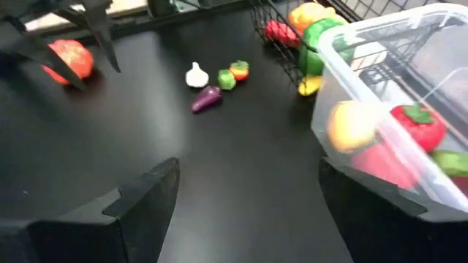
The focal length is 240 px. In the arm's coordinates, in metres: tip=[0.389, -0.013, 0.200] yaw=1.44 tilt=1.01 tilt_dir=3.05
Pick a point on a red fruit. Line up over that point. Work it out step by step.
Red fruit: pixel (423, 124)
Going straight down, the gripper lands at: (255, 253)
Error right in the image ≈ 0.206 m
Error up in the image ≈ 0.125 m
Image right, in the arm's axes = (cos(yaw), sin(yaw)) = (cos(1.44), sin(1.44)) = (0.130, 0.991)
Image up, in the arm's axes = (-sin(yaw), cos(yaw)) = (-0.991, 0.130)
Move = error right × image right + error up × image up = 0.206 × (0.130, 0.991) + 0.125 × (-0.991, 0.130) = (-0.097, 0.220) m
New position = tip + move = (0.389, -0.013) + (-0.097, 0.220) = (0.292, 0.207) m
Distance to move = √((-0.097)² + 0.220²) = 0.240 m
Lined up already (within 0.02 m)? 0.240 ≥ 0.02, so no
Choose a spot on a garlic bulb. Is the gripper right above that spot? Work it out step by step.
Garlic bulb: pixel (197, 77)
Going straight down, the gripper lands at: (255, 253)
Error right in the image ≈ -0.085 m
Error up in the image ≈ 0.271 m
Image right, in the arm's axes = (cos(yaw), sin(yaw)) = (cos(1.44), sin(1.44)) = (0.130, 0.991)
Image up, in the arm's axes = (-sin(yaw), cos(yaw)) = (-0.991, 0.130)
Move = error right × image right + error up × image up = -0.085 × (0.130, 0.991) + 0.271 × (-0.991, 0.130) = (-0.280, -0.049) m
New position = tip + move = (0.389, -0.013) + (-0.280, -0.049) = (0.109, -0.062) m
Distance to move = √((-0.280)² + (-0.049)²) = 0.284 m
Lined up (within 0.02 m)? 0.284 ≥ 0.02, so no
